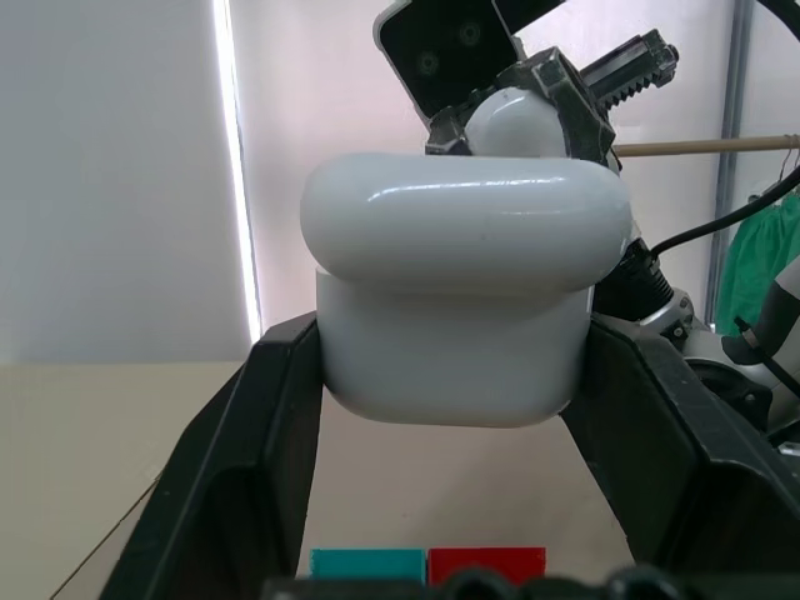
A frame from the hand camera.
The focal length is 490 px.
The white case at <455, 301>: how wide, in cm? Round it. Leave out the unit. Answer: 5
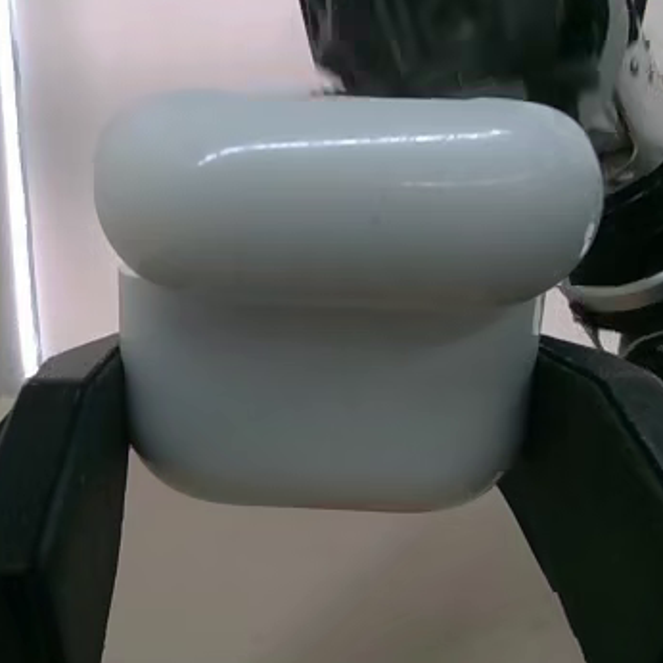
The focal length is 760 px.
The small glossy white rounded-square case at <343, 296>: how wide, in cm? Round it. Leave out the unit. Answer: 5
